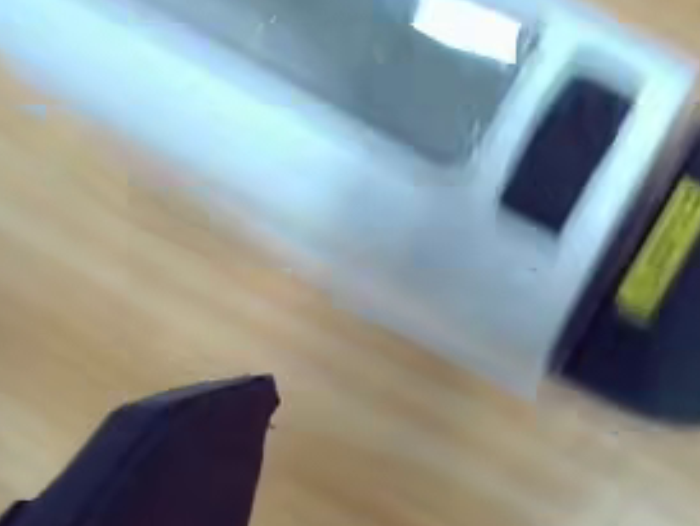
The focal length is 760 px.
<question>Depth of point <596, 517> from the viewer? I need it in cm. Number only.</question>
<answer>37.0</answer>
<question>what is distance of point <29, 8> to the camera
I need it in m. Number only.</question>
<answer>0.254</answer>
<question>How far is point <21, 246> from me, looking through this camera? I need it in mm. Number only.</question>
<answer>476</answer>
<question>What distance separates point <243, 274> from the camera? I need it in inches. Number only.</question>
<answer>17.6</answer>
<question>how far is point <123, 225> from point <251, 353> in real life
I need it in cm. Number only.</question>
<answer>9.8</answer>
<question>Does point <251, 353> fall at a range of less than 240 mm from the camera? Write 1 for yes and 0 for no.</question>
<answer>0</answer>
